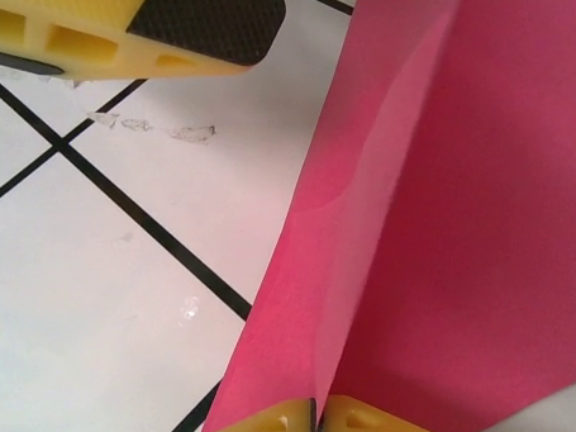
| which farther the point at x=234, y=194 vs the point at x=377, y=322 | The point at x=234, y=194. |
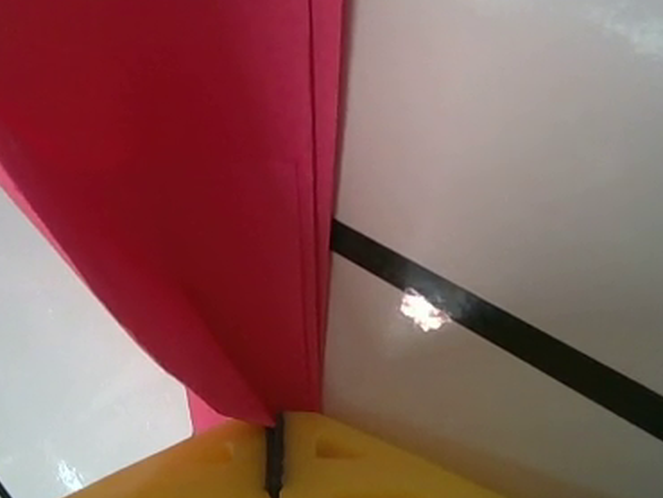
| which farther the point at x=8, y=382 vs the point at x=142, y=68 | The point at x=8, y=382. |
